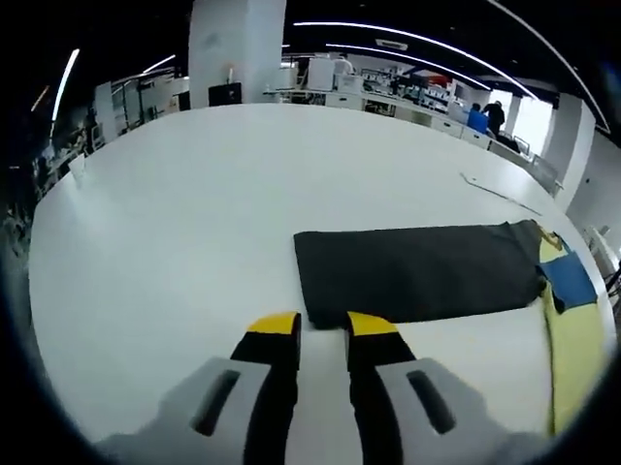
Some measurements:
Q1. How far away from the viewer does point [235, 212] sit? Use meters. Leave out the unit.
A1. 0.213

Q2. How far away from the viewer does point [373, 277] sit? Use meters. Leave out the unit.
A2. 0.161

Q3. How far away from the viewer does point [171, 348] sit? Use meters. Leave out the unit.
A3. 0.097

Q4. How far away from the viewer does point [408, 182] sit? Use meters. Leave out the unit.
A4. 0.300

